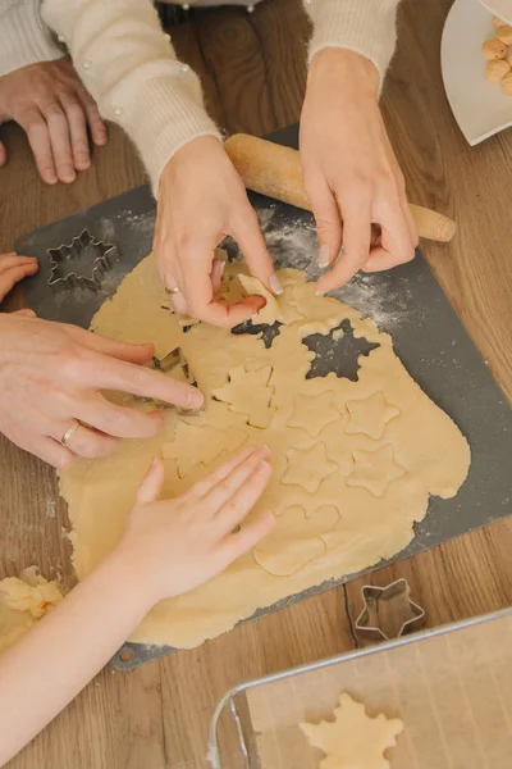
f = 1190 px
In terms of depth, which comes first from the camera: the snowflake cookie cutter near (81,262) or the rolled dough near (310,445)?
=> rolled dough
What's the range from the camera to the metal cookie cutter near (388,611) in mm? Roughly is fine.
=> 902
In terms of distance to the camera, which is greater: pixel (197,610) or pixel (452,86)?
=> pixel (452,86)
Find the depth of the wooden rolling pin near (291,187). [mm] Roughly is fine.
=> 1053
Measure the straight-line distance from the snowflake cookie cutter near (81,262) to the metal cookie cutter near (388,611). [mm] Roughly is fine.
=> 447
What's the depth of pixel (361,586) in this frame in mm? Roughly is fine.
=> 915
